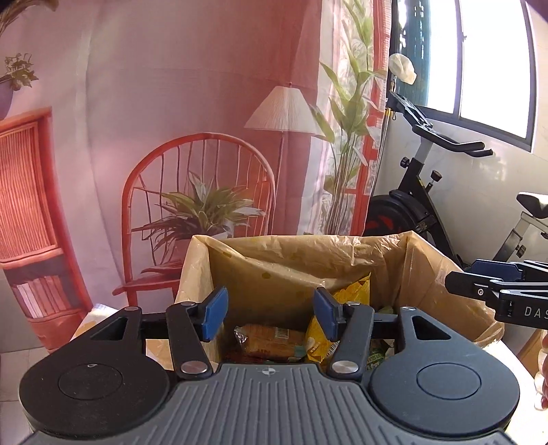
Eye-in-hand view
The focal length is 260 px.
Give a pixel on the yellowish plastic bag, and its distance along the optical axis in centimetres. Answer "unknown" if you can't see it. x=281, y=260, 31cm
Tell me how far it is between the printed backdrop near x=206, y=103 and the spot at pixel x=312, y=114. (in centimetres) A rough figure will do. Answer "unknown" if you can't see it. Approximately 32cm
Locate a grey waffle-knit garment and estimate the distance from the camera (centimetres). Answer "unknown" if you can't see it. unknown
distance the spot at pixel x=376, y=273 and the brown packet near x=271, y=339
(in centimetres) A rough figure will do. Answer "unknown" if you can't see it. Approximately 17cm
